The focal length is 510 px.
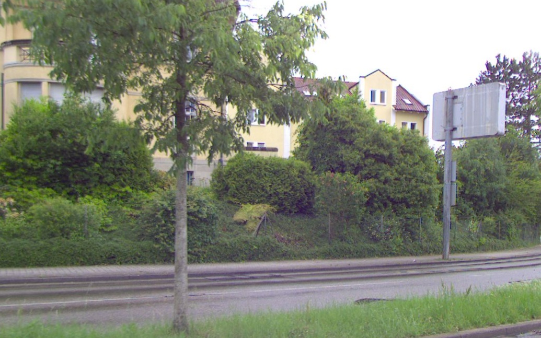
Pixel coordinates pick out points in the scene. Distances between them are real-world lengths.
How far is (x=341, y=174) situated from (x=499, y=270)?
6.78m

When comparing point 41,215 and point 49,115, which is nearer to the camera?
point 41,215

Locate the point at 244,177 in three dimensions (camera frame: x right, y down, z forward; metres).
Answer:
(-1.01, 0.35, 20.77)

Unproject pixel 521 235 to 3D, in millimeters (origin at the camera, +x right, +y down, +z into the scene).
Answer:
(17281, 4377, 34203)

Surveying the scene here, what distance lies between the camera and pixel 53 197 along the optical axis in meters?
15.2

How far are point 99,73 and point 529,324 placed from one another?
6729mm

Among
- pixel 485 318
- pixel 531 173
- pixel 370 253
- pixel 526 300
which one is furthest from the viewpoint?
pixel 531 173

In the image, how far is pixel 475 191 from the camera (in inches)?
1212

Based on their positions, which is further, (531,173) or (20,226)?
(531,173)

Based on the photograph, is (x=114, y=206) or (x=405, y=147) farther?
(x=405, y=147)

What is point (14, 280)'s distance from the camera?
11.8m

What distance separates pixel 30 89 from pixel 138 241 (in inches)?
408

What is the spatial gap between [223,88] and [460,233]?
2421 cm

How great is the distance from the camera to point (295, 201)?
21.5 m

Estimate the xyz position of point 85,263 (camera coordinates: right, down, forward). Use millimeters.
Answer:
(-5127, 2534, 14523)

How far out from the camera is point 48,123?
17.2 meters

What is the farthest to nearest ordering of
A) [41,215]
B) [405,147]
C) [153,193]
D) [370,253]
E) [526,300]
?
1. [405,147]
2. [370,253]
3. [153,193]
4. [41,215]
5. [526,300]

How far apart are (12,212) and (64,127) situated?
9.78ft

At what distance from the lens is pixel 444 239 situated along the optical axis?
2168cm

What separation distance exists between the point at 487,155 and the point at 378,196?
44.0ft

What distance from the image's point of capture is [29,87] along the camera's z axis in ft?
73.3

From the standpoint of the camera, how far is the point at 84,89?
6.28 meters

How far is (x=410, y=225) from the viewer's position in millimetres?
23087
